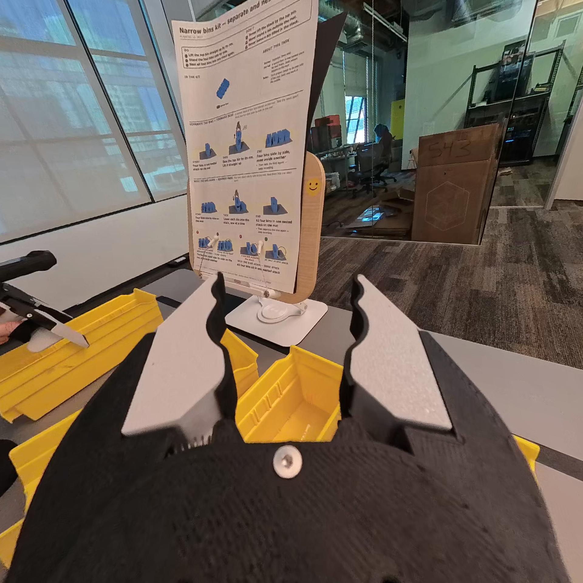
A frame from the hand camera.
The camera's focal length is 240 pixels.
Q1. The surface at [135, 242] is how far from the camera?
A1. 2.81 meters

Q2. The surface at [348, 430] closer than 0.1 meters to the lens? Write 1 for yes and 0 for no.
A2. 1

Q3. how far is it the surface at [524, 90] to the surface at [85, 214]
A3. 6.73 meters

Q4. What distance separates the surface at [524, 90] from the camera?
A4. 4.11 meters

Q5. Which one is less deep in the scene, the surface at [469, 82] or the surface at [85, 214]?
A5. the surface at [85, 214]

